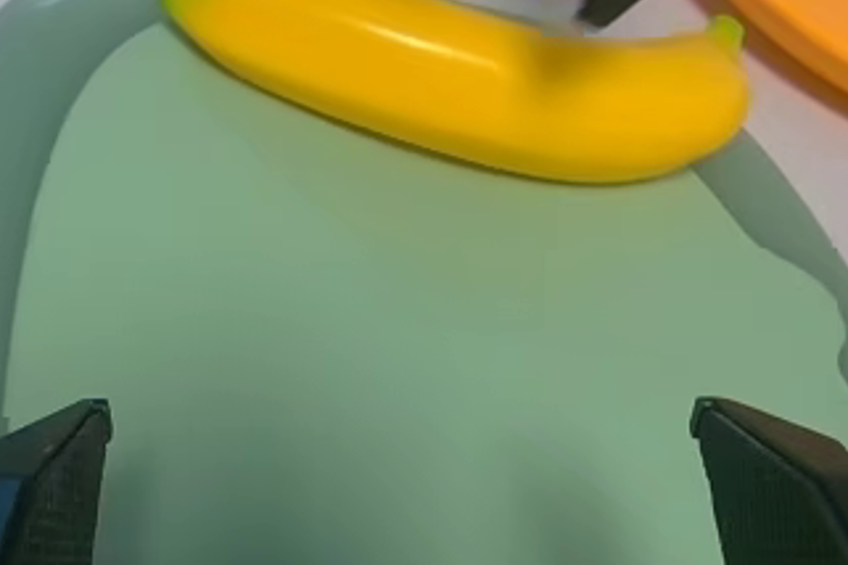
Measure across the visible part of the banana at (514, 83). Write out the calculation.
Real size ≈ 13.7 cm
Endpoints: (197, 44), (743, 112)
Apparent size = √((743 - 197)² + (112 - 44)²) = 550 px
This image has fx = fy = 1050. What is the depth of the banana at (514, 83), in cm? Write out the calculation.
Depth = focal length × real size / apparent size = 1050 × 13.7 / 550 = 26.2 cm
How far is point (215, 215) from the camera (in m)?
0.227
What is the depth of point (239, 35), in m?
0.241
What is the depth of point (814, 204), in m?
0.288
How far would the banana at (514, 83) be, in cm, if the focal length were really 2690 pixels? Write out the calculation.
Depth = focal length × real size / apparent size = 2690 × 13.7 / 550 = 67.0 cm
